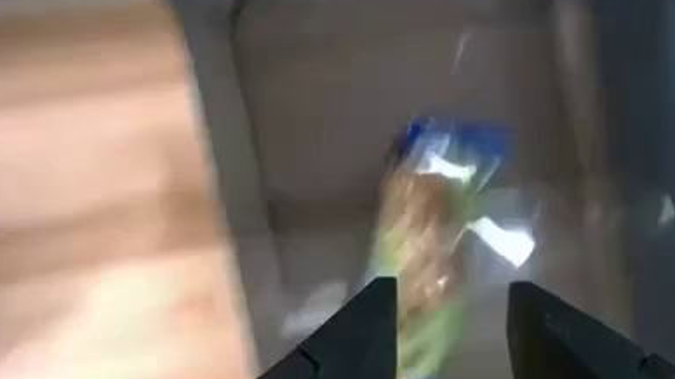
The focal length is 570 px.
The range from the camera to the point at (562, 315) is eighty-three millimetres.
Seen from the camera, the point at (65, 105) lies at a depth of two hundred five millimetres.
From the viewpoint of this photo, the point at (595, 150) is two hundred fifteen millimetres away.
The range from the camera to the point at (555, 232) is two hundred sixteen millimetres.
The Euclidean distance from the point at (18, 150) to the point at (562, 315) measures one hundred eighty-nine millimetres.
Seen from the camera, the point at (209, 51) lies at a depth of two hundred five millimetres.
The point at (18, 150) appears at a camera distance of two hundred four millimetres.
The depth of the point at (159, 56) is two hundred five millimetres.
